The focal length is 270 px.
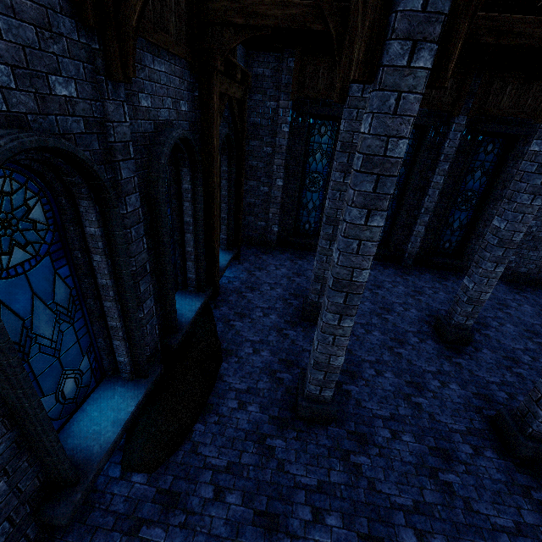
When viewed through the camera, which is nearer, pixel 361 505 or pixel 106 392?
pixel 361 505

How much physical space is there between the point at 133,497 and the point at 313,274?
5633mm

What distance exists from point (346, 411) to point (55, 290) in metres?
5.48

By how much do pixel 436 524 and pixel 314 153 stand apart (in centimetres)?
1078

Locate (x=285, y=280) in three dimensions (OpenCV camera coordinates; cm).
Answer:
(54, 36, 993)

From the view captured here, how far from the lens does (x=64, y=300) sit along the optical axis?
3.76 metres

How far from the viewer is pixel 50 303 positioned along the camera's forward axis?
3.54m

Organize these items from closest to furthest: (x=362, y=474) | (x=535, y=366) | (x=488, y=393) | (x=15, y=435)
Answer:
(x=15, y=435)
(x=362, y=474)
(x=488, y=393)
(x=535, y=366)

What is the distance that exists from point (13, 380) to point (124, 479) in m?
2.73

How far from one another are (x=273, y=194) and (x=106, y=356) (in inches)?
335

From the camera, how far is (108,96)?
339 cm

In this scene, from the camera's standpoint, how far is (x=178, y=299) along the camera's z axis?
7195mm

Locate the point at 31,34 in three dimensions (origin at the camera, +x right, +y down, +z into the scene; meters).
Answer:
(-2.17, -2.15, 2.46)

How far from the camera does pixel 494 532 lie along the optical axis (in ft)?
13.2

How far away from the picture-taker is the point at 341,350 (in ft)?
14.5

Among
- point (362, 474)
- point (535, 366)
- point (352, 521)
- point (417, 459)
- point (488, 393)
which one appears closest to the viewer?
point (352, 521)

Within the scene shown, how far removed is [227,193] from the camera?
9242 mm

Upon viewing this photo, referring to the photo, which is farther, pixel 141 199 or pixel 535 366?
pixel 535 366

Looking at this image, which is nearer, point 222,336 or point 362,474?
point 362,474

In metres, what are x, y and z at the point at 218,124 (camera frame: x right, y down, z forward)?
(-1.23, -3.43, 6.32)

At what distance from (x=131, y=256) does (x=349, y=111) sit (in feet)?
16.4

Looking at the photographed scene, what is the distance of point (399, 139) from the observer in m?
2.97

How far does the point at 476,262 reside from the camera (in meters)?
6.89
